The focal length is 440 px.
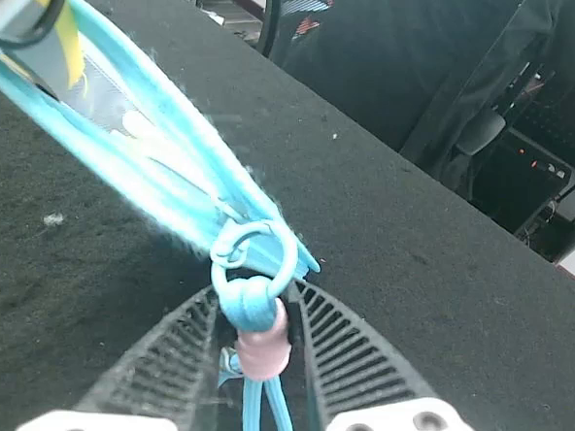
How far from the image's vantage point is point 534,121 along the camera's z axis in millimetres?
1371

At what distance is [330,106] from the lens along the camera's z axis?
19.01 inches

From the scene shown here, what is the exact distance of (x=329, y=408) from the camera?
0.084m

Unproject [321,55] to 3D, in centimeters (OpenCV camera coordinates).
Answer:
(5.6, -25.8, 70.9)

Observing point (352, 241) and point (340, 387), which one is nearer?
point (340, 387)

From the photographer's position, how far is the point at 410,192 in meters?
0.417

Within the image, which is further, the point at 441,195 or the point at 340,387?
the point at 441,195

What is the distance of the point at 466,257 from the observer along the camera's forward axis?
37.7 centimetres

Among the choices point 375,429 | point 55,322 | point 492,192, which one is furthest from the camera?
point 492,192

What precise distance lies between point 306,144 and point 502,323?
226 millimetres

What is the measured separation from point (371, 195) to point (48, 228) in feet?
0.839

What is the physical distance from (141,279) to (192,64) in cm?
27.1

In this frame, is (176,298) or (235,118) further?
(235,118)

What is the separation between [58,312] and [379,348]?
0.673 ft

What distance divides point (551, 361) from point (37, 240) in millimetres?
362

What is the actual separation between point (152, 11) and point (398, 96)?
0.384 m

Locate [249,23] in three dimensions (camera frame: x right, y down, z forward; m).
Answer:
(-0.211, -1.055, 2.417)

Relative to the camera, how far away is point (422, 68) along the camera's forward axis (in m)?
0.651

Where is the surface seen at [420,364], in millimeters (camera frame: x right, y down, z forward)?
(87, 98, 288)

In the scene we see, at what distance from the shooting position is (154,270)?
27.6 cm

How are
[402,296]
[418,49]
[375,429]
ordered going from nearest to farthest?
[375,429] → [402,296] → [418,49]

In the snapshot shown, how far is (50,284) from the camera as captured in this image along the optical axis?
9.81 inches

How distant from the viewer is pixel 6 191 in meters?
0.283
